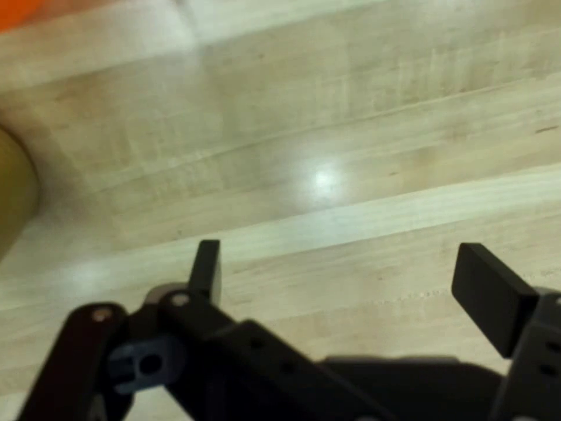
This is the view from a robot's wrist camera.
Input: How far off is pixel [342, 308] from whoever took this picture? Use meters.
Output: About 0.295 metres
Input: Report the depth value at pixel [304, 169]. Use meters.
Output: About 0.242 metres
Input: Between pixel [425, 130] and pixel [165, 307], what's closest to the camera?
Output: Pixel [165, 307]
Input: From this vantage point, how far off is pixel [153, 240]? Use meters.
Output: About 0.260 metres
